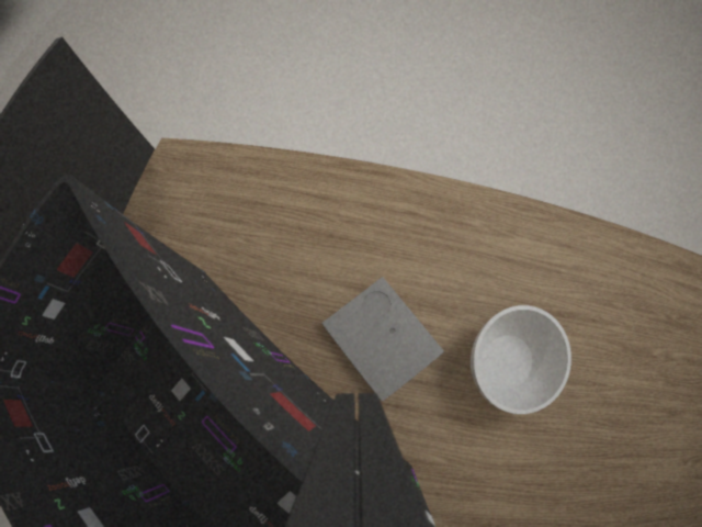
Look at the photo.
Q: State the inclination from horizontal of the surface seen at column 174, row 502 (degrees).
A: approximately 90°
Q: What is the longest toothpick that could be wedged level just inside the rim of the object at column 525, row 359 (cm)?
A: approximately 10.7 cm
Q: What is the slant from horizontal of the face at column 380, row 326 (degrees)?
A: approximately 0°
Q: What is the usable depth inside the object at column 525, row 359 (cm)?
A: approximately 5.1 cm
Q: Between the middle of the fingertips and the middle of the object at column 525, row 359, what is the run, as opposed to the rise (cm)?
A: approximately 16.3 cm
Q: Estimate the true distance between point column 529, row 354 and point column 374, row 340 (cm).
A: approximately 18.9 cm
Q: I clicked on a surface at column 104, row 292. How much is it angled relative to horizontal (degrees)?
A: approximately 90°
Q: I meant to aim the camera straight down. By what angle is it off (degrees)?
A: approximately 19°
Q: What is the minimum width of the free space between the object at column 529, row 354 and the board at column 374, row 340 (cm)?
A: approximately 3.1 cm
